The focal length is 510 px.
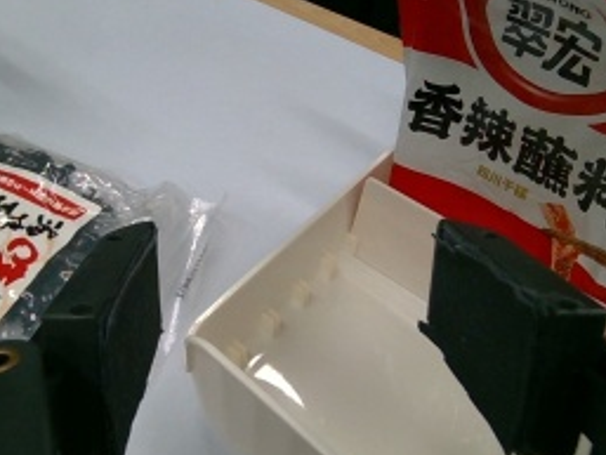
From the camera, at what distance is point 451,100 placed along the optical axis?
0.826 feet

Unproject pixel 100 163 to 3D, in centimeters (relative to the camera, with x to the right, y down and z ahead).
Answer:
(-14.4, -4.5, 35.0)

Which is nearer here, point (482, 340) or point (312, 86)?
point (482, 340)

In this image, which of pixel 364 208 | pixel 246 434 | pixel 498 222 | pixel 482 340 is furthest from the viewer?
pixel 364 208

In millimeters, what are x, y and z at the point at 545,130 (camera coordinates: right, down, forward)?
(99, -40, 221)

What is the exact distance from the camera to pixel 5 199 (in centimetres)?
28.4

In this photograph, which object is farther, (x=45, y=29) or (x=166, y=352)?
(x=45, y=29)

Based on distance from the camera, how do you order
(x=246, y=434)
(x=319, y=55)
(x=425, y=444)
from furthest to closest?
(x=319, y=55), (x=425, y=444), (x=246, y=434)

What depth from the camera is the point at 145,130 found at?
37.9 centimetres

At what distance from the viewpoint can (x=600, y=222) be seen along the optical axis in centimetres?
21.8

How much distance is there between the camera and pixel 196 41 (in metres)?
0.478

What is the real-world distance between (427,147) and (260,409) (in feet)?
0.538

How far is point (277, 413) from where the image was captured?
0.494 feet

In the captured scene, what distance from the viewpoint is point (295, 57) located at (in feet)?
1.549

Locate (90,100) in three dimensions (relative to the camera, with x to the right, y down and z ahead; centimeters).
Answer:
(-17.2, -10.3, 39.9)

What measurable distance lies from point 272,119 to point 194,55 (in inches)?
4.68

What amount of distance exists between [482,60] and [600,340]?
0.182 meters

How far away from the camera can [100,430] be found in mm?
69

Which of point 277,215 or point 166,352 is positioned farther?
point 277,215

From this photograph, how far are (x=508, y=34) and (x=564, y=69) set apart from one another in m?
0.027

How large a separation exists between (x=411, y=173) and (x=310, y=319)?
9.5 centimetres

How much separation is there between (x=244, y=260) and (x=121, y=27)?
1.039 ft

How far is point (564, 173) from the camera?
0.223m
